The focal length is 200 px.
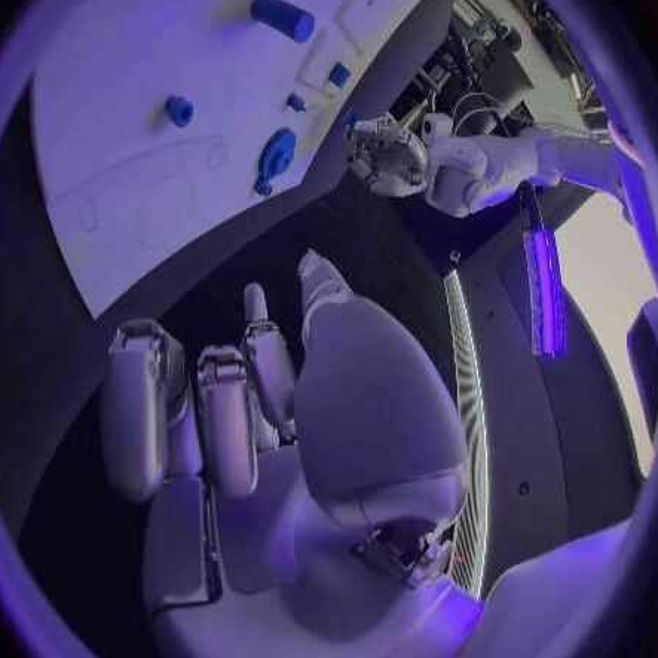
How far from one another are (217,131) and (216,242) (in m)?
0.170

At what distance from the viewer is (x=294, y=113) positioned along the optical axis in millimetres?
188

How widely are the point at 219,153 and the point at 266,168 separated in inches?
3.23

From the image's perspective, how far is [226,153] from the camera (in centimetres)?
14.8

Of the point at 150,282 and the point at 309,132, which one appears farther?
the point at 309,132

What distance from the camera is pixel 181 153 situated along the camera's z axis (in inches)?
4.05

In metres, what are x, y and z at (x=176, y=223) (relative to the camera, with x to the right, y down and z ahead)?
(-0.148, -0.083, 0.148)

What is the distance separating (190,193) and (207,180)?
0.020 meters

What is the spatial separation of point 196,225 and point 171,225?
4.0 centimetres

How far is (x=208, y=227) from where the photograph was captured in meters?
0.205

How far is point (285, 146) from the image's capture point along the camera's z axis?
8.04 inches

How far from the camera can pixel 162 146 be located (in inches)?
3.24

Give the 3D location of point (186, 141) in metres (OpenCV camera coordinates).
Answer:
(-0.104, -0.113, 0.099)

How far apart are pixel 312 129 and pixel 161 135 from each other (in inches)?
9.92

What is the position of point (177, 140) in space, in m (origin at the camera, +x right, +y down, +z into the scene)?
(-0.098, -0.101, 0.085)

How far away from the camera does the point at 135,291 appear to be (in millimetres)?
148

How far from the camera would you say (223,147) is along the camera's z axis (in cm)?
13.9

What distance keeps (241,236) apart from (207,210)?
0.506ft

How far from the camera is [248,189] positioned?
231 mm
